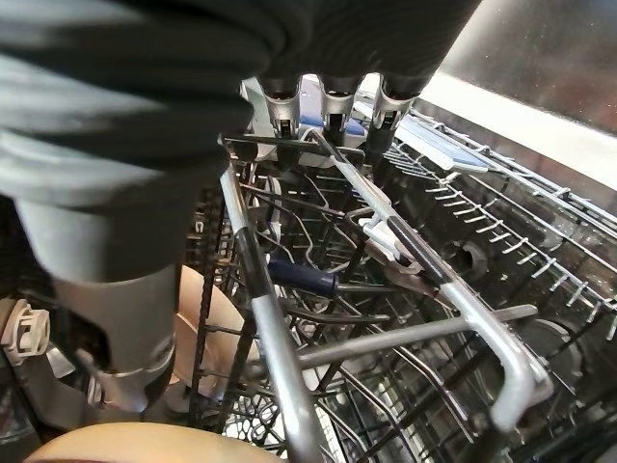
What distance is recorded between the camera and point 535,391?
3.36 inches

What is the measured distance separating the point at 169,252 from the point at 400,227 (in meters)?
0.090

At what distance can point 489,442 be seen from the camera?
8.7cm

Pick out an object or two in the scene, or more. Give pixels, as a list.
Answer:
- grey wire rack [469, 307]

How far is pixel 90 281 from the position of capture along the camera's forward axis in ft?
0.232

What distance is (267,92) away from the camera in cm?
12.1

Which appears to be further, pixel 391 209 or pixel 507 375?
pixel 391 209

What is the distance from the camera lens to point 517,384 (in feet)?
0.277

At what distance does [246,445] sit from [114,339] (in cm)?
7.6

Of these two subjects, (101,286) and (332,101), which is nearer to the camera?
(101,286)

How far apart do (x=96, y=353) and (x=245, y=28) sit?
9.1cm

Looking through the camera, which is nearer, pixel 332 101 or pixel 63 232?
pixel 63 232

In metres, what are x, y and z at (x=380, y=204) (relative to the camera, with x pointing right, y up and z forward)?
(0.038, 0.018, 0.132)

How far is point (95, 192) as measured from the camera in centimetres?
5.5

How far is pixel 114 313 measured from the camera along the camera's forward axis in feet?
0.262

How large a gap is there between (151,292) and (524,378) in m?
0.104

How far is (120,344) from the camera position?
0.089 meters

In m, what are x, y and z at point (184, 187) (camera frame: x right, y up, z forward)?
(-0.022, 0.012, 0.061)
